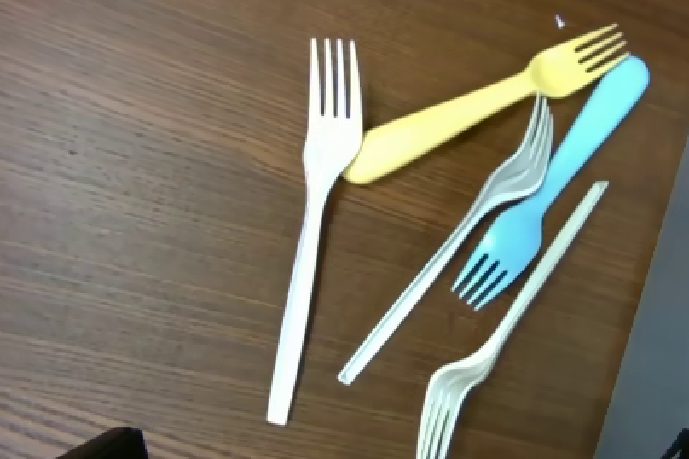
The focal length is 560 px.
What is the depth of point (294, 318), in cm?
24.6
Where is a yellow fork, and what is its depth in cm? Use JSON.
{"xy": [464, 113], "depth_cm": 26.2}
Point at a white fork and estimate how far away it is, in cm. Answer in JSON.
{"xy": [309, 222], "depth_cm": 25.0}
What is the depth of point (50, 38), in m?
0.240
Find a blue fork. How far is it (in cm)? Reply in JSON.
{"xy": [553, 181], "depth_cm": 27.5}
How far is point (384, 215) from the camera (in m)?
0.260
